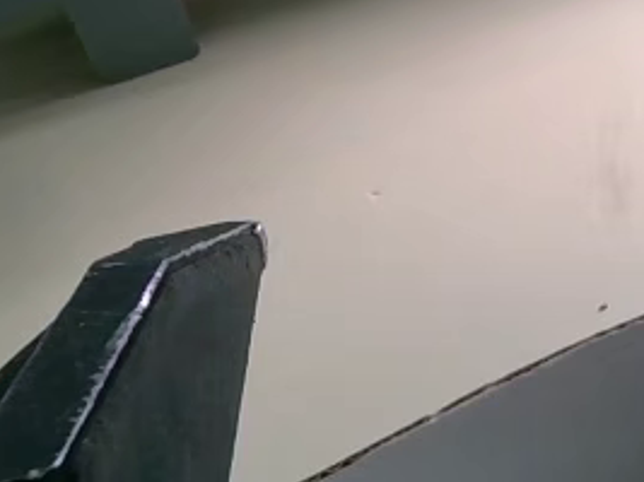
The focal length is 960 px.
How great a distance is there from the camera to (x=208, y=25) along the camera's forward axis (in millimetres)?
415

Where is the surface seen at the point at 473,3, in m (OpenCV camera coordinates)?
(0.065, -0.101, 0.398)

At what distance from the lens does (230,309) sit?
3.75 inches

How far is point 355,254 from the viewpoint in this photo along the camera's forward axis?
0.321 m

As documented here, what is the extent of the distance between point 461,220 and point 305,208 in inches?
2.18

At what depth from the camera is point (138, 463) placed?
0.231 feet

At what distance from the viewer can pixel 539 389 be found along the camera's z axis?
0.177 meters

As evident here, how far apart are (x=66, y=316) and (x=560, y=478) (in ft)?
0.521

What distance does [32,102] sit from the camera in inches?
15.77

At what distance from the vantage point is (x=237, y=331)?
97 mm

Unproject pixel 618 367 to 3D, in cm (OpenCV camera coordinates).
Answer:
(5.9, 2.5, 18.4)

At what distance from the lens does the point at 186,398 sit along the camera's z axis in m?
0.080

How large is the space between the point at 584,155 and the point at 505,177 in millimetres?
30

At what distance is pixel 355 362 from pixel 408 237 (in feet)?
0.168

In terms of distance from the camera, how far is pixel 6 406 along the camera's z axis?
0.221 ft

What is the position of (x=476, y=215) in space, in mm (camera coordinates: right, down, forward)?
(53, -9, 323)
